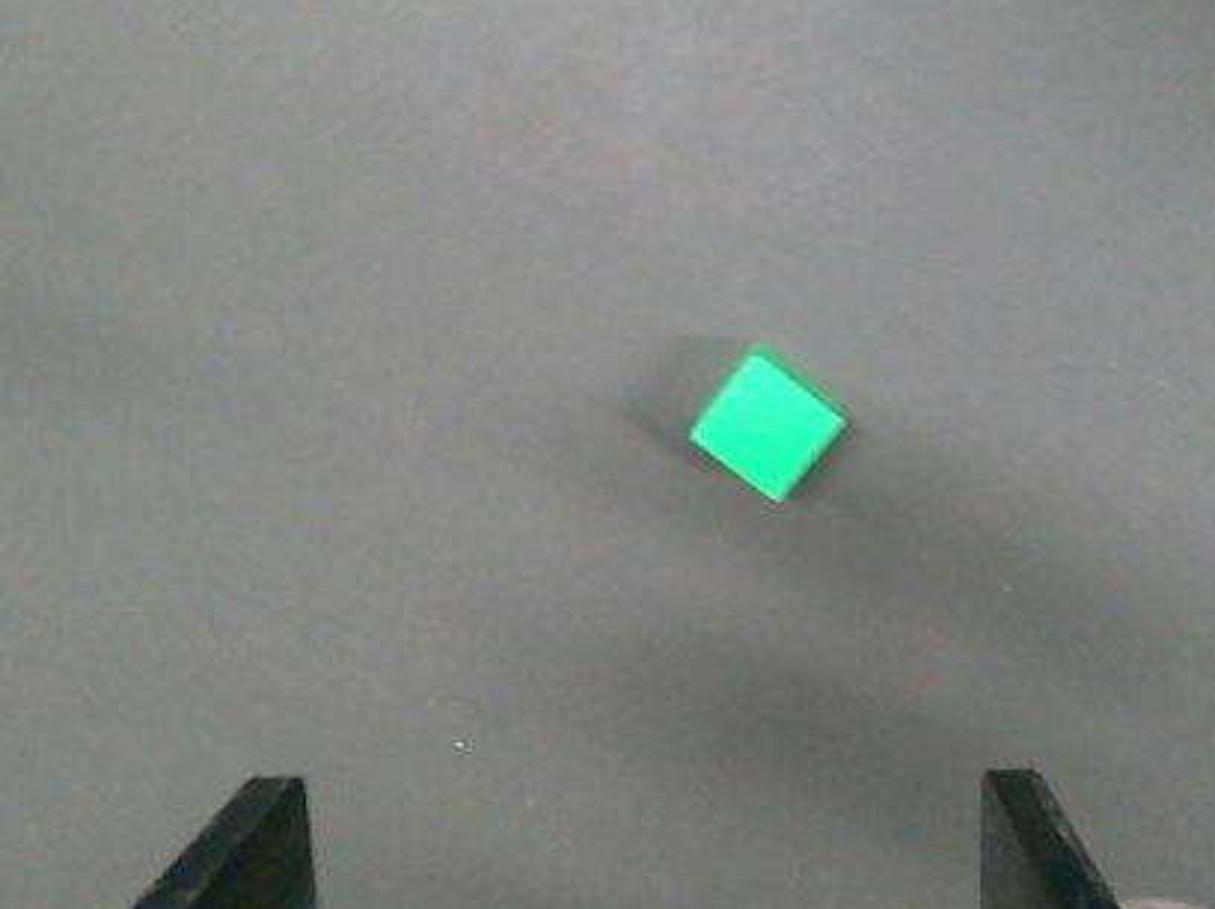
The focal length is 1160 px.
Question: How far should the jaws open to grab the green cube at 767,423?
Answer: approx. 3.8 centimeters

